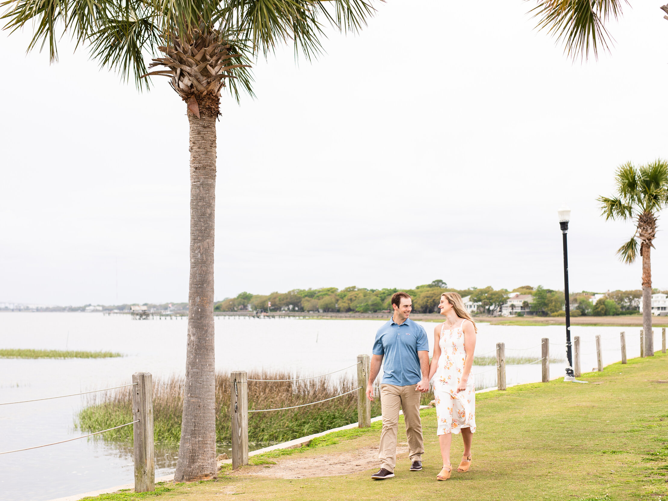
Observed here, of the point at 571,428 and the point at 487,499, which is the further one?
the point at 571,428

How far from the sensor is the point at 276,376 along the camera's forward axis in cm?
1956

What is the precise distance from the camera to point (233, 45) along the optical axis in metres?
7.79

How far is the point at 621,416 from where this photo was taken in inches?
382

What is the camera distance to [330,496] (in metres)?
5.66

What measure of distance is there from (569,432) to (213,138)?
6542mm

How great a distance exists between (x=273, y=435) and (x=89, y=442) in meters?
5.23

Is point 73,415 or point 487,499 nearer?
point 487,499

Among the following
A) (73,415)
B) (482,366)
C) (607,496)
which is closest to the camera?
(607,496)

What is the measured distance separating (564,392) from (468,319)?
335 inches

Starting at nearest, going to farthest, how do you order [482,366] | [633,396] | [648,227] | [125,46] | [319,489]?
[319,489]
[125,46]
[633,396]
[648,227]
[482,366]

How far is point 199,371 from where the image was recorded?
713 cm

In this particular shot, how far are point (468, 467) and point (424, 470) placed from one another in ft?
1.74

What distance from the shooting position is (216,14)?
7126mm

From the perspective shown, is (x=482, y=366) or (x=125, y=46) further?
(x=482, y=366)

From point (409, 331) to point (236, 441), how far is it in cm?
285

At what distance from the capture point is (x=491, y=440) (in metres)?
8.26

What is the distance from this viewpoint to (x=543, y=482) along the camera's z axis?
581cm

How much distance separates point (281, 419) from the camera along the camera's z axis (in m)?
13.5

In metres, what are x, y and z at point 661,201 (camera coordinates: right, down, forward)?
(12.76, -1.91, 22.81)

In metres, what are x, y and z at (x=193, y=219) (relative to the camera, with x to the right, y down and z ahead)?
(-1.75, -0.38, 7.28)

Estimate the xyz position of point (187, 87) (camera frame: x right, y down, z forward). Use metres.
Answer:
(-1.81, -2.02, 7.21)

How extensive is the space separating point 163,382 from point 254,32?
15.8 meters
